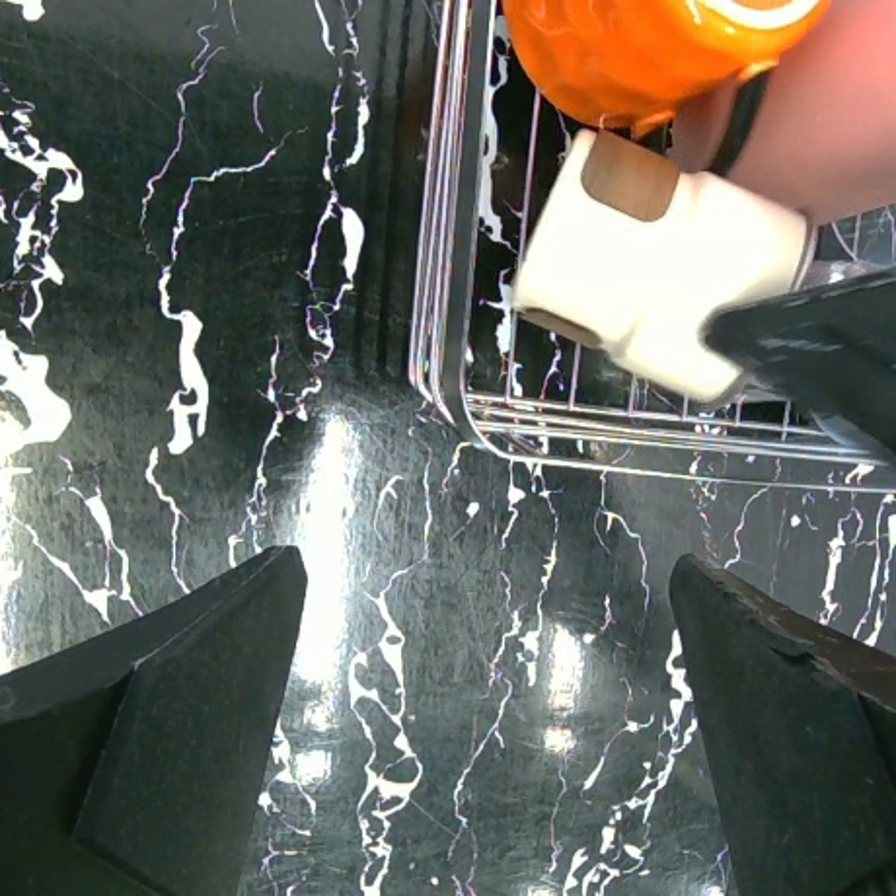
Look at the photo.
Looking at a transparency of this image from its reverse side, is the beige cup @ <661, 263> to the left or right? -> Left
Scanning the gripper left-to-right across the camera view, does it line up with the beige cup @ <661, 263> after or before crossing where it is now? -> After
